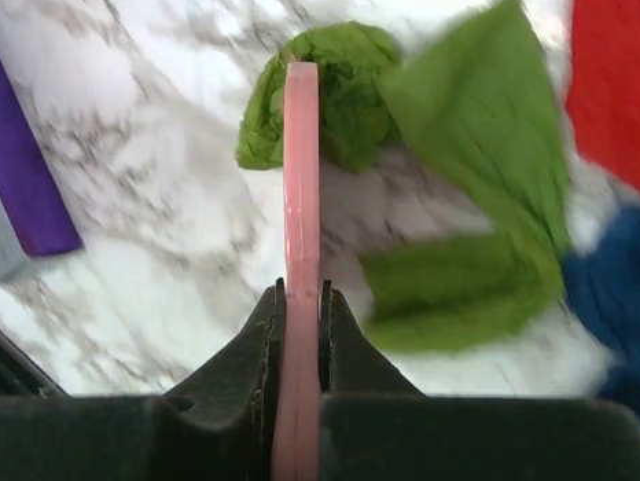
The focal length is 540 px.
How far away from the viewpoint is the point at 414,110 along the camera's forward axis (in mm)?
195

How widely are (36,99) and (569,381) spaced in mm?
352

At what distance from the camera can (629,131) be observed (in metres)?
0.18

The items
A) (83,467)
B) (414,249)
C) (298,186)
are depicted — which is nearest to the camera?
(83,467)

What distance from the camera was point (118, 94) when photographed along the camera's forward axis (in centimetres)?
31.2

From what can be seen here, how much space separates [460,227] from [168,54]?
17.8cm

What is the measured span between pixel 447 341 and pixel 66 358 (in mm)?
306

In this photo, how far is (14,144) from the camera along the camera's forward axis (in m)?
0.35

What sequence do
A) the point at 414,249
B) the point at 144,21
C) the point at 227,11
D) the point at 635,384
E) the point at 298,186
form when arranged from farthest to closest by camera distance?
1. the point at 144,21
2. the point at 227,11
3. the point at 414,249
4. the point at 635,384
5. the point at 298,186

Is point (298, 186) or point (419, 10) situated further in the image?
point (419, 10)

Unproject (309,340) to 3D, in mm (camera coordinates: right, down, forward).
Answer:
(-2, 19, 106)

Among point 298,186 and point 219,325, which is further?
point 219,325

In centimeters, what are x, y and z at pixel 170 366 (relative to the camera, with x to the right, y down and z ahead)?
(-9.4, 8.0, 34.5)

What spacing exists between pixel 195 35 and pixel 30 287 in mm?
252

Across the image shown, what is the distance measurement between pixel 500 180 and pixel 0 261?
0.31m

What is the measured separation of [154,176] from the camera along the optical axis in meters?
0.31

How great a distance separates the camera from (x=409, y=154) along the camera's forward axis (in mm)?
228

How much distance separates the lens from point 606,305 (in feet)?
0.63

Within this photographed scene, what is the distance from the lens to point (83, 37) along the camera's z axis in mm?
316

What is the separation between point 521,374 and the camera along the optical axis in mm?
225

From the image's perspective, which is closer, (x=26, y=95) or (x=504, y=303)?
(x=504, y=303)

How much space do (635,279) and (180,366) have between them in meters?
0.26

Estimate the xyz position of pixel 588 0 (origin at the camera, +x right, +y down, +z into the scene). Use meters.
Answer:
(0.087, -0.077, 0.170)
